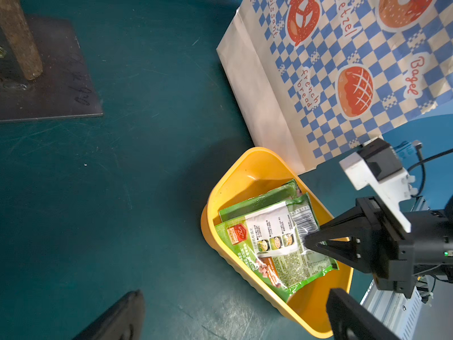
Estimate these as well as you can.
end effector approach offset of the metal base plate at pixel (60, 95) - 0.187m
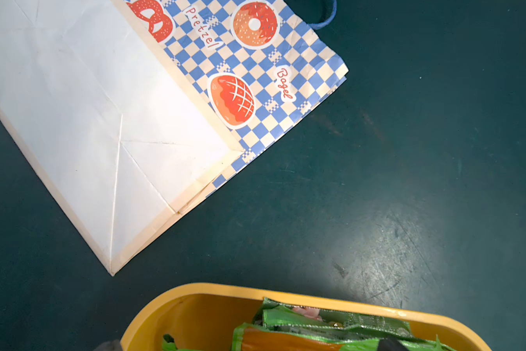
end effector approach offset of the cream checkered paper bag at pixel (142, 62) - 0.181m
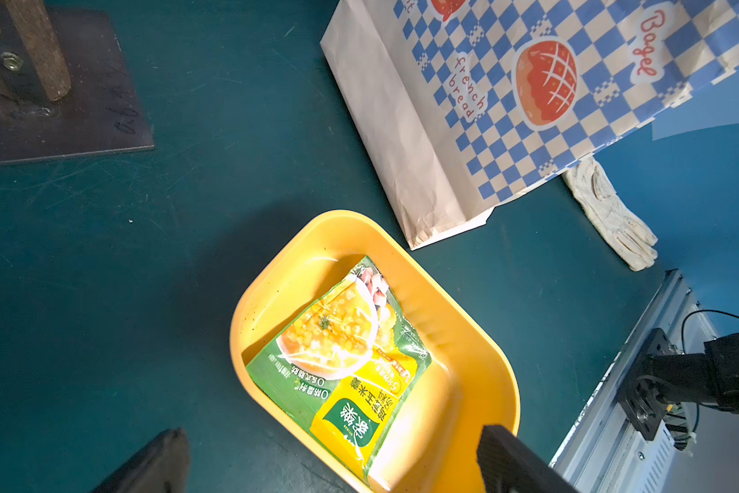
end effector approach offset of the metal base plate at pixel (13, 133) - 0.178m
